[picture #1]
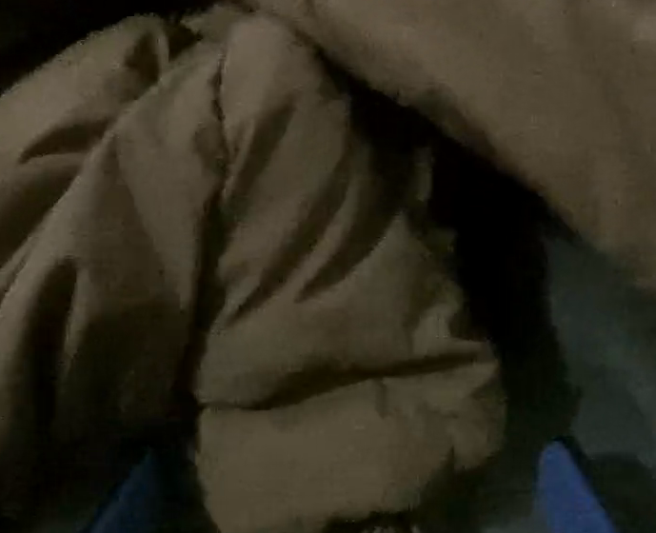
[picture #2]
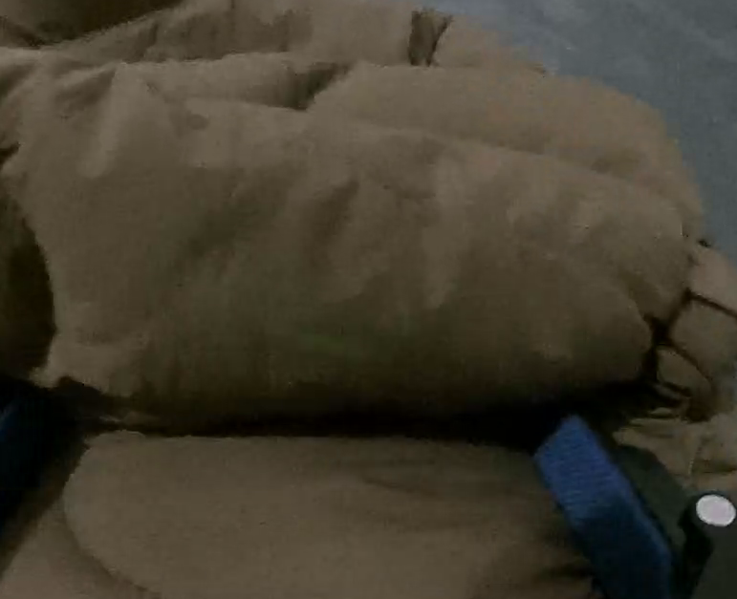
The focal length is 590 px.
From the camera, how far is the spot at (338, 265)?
0.087 metres
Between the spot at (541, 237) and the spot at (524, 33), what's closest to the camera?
the spot at (541, 237)
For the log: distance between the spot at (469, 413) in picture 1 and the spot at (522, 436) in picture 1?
0.044 metres
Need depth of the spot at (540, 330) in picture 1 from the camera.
0.149 metres
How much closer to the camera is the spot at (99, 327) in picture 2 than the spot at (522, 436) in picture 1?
0.049 metres
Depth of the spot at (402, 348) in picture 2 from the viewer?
0.090 metres
